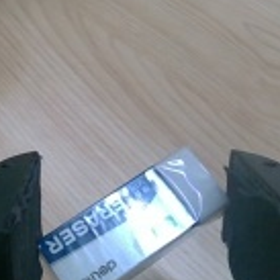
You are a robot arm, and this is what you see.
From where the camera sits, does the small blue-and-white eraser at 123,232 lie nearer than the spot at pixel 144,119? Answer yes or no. yes
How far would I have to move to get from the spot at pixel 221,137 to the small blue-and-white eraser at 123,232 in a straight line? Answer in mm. About 104 mm apart.
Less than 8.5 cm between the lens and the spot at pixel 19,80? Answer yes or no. no
